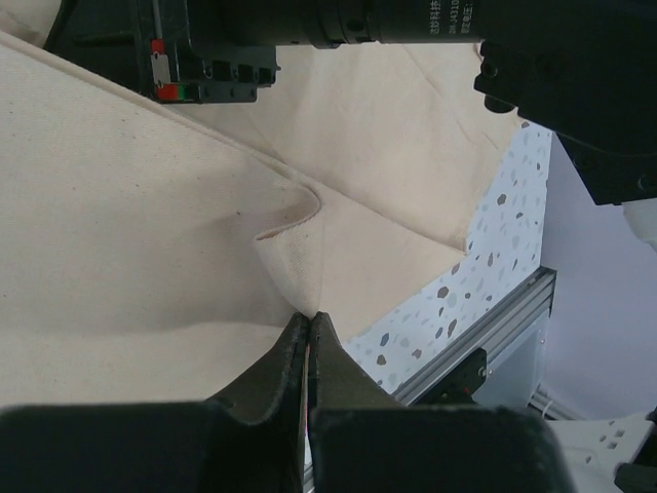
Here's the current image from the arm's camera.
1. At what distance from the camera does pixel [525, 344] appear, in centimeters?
The depth is 67.1 cm.
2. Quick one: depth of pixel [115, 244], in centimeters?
Close to 20.6 cm.
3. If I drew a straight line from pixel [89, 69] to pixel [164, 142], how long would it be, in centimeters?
Around 4.1 cm, point to point.
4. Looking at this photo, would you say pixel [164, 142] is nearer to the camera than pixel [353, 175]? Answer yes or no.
yes
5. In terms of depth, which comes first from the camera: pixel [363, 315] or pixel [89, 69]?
Pixel [89, 69] is in front.
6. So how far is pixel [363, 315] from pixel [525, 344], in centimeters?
It comes to 43.6 cm.
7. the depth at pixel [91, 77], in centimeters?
Roughly 16.7 cm.
